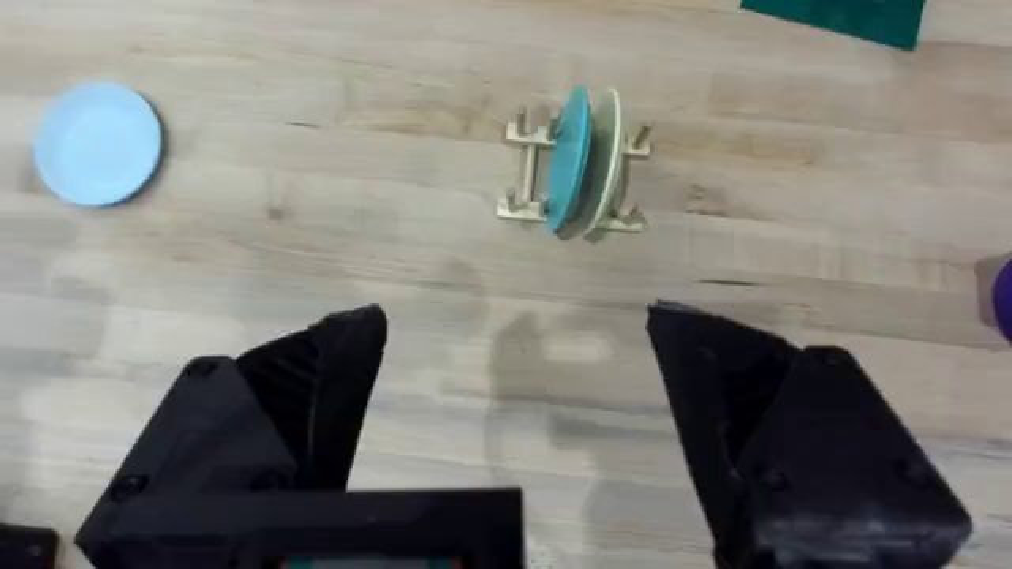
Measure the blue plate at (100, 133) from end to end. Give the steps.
Physical size ≈ 11.8 cm
Opposite edges: (35, 144), (160, 144)
Size in the image = 160 − 35 = 125 px
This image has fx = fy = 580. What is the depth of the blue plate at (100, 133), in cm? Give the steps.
Distance = focal length × physical size / size in the image = 580 × 11.8 / 125 = 54.8 cm
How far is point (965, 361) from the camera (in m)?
0.496
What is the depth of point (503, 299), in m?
0.509
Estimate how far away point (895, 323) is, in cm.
50.0
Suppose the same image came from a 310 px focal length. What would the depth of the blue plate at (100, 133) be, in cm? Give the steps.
Distance = focal length × physical size / size in the image = 310 × 11.8 / 125 = 29.3 cm
